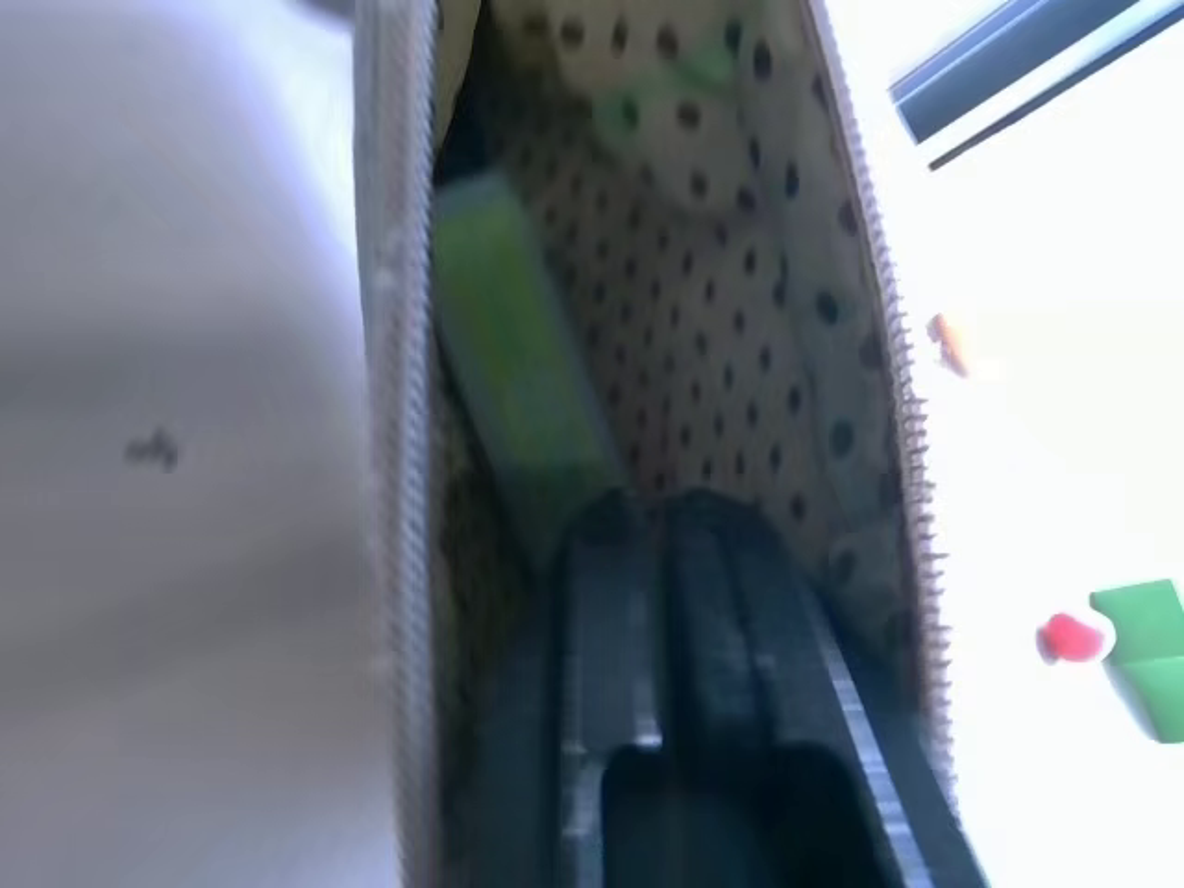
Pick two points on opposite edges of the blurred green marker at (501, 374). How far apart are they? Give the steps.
Physical size ~ 1.9 cm
Edge pixels: (460, 390), (576, 347)
Size in the image = sqrt((576 - 460)**2 + (390 - 347)**2) = 124 px
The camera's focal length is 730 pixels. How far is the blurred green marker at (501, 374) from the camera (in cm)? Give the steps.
Depth = focal length * physical size / size in the image = 730 * 1.9 / 124 = 11.2 cm
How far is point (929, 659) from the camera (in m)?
0.065
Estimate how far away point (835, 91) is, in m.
0.072
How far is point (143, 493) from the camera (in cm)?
12.4
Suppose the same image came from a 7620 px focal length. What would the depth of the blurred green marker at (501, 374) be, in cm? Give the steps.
Depth = focal length * physical size / size in the image = 7620 * 1.9 / 124 = 116.8 cm
